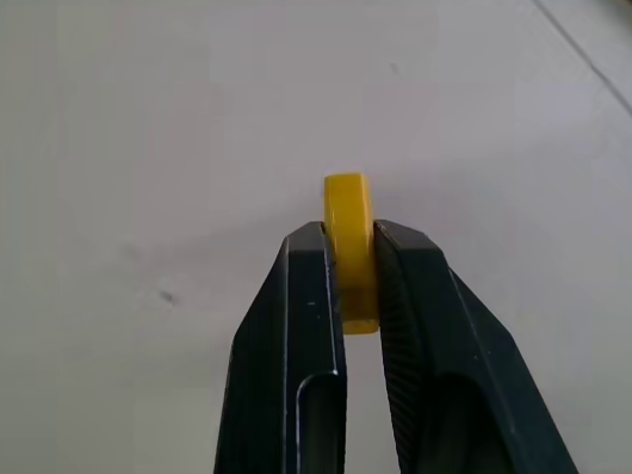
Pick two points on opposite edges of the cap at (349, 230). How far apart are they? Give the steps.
True size ≈ 3.3 cm
Edges: (346, 173), (355, 334)
Size in the image = √((355 - 346)² + (334 - 173)²) = 161 px
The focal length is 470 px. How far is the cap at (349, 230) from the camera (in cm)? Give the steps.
Depth = focal length × true size / size in the image = 470 × 3.3 / 161 = 9.6 cm
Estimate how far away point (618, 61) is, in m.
0.229
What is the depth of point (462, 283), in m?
0.072
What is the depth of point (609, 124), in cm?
20.9
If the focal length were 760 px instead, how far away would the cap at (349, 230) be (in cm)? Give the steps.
Depth = focal length × true size / size in the image = 760 × 3.3 / 161 = 15.6 cm
